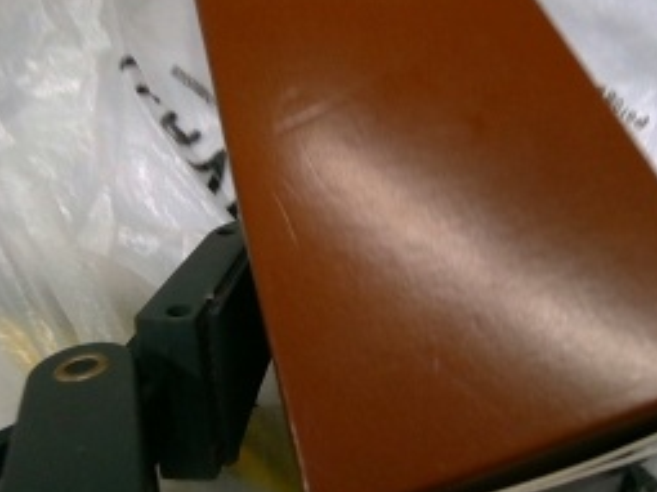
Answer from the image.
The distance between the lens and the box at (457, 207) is 7.1 cm.
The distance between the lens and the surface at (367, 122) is 7.8 cm.
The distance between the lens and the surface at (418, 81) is 8.0 cm.
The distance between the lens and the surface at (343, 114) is 8.0 cm.
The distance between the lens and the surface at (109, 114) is 14.7 cm.
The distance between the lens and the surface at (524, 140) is 7.3 cm.
